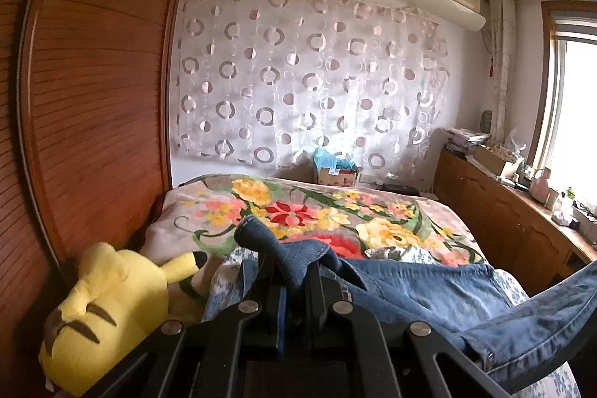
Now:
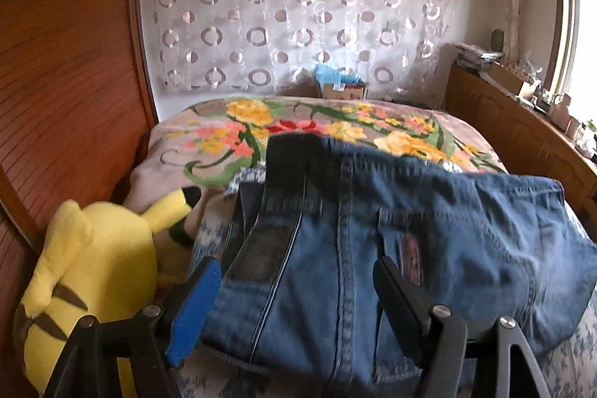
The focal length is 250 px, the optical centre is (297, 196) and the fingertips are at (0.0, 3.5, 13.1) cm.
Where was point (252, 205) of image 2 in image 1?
[250, 275]
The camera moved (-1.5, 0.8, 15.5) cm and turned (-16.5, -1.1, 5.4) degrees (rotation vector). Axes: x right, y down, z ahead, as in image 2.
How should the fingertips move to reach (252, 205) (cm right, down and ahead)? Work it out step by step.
In image 1: (250, 275)
Lens distortion: small
With the camera's turn undone = (250, 275) rotated by (16.5, 1.1, -5.4) degrees = (261, 204)
Disparity in x = 261 - 252 = 9 px, too small to triangulate
Estimated depth: about 24.9 cm
Right of the camera = (x - centre x) * depth / focal length = (252 - 297) * 24.9 / 250 = -4.5 cm
Down from the camera = (y - centre y) * depth / focal length = (205 - 196) * 24.9 / 250 = 0.9 cm
From the fingertips = (right, down, depth) - fingertips = (-4.5, 0.9, 24.9) - (0.0, 3.5, 13.1) = (-4.5, -2.6, 11.8) cm
Between the fingers? no
